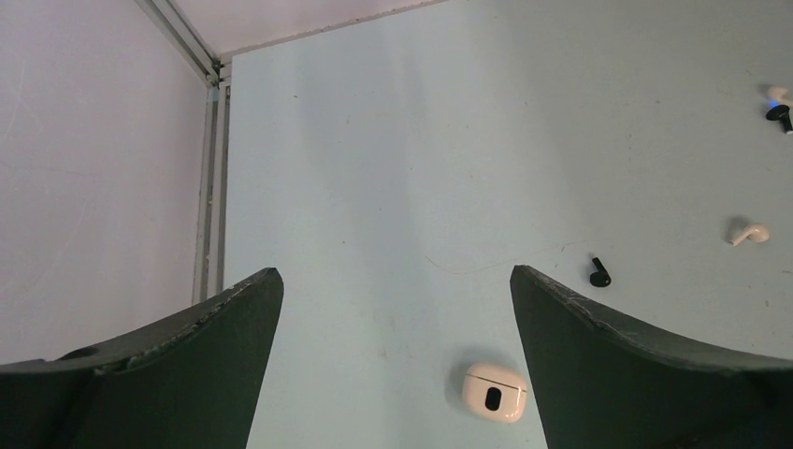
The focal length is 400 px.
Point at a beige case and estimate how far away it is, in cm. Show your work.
Position in the image: (494, 383)
Edge pixels: (464, 385), (526, 400)
Apparent span = sqrt((526 - 464)**2 + (400 - 385)**2) = 64 px
Actual span ~ 5.3 cm
Depth = focal length * actual span / apparent span = 400 * 5.3 / 64 = 33.1 cm
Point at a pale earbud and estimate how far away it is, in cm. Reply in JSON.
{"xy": [756, 231], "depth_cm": 37.1}
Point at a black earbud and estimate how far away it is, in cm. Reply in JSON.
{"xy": [598, 278], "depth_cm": 38.2}
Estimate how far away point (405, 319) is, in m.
0.402
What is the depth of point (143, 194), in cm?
45.2
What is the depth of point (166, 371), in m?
0.078
